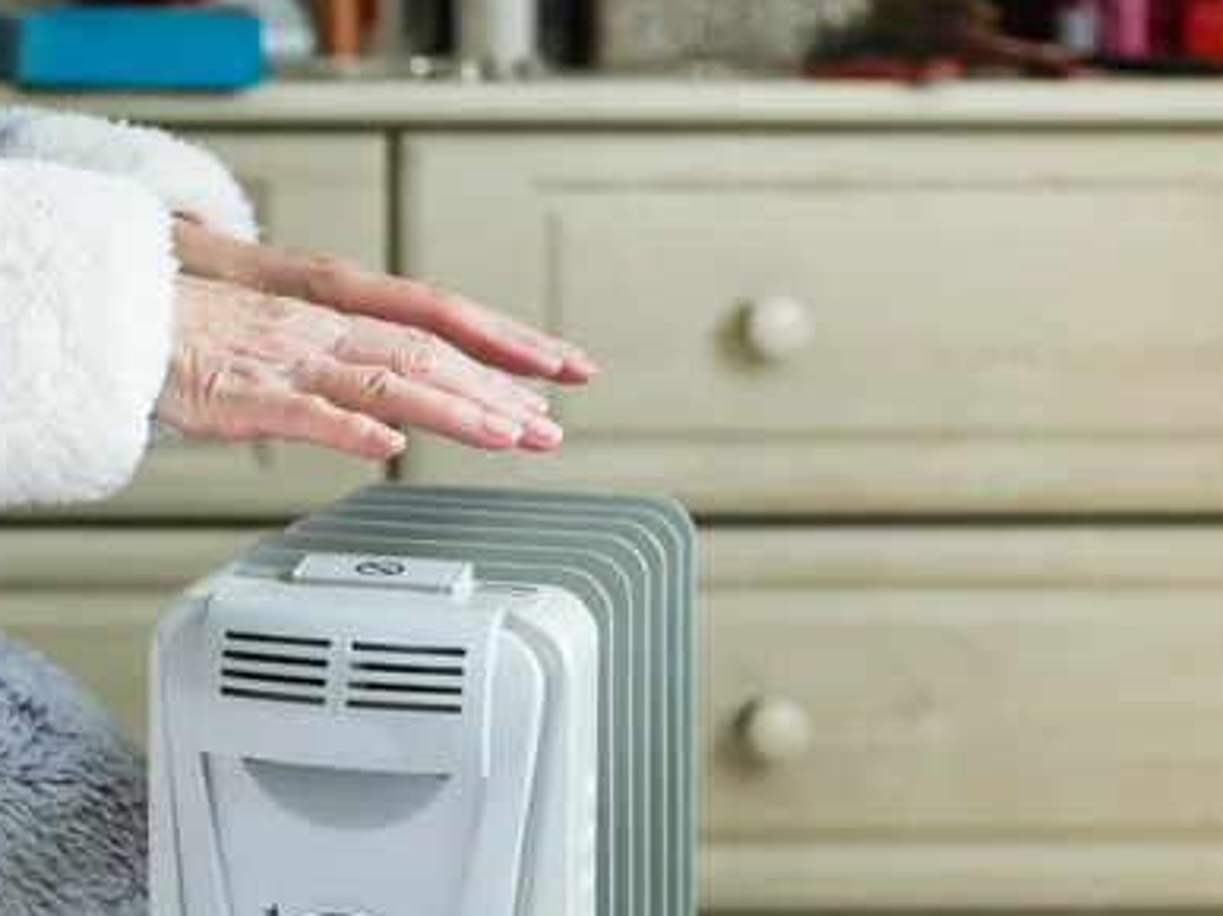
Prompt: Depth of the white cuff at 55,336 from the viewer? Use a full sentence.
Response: The white cuff at 55,336 is at a depth of 1.72 meters.

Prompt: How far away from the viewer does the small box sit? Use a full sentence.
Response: Seen from the camera, the small box lies at a depth of 2.54 meters.

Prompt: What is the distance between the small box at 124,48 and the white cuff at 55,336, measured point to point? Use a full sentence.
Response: The white cuff at 55,336 lies at a distance from the small box at 124,48 of about 0.85 meters.

